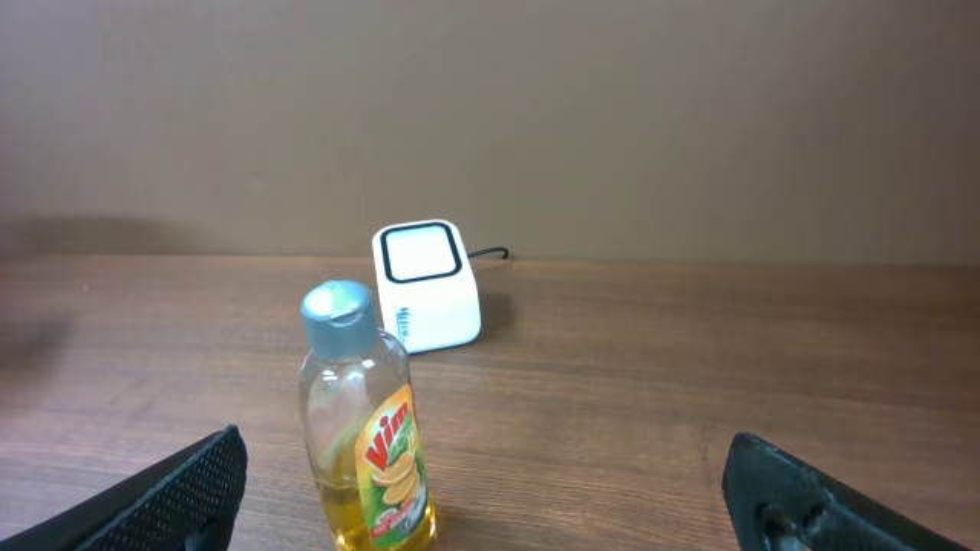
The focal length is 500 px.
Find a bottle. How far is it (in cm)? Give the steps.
Pixel: (356, 383)
Opposite edges: (304, 427), (414, 408)
Apparent span = √((414 − 304)² + (427 − 408)²) = 112 px
Real span ≈ 5.3 cm
Depth = focal length × real span ÷ apparent span = 500 × 5.3 ÷ 112 = 23.7 cm
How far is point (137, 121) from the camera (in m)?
0.66
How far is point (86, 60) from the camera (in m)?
0.64
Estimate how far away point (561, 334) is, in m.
0.48
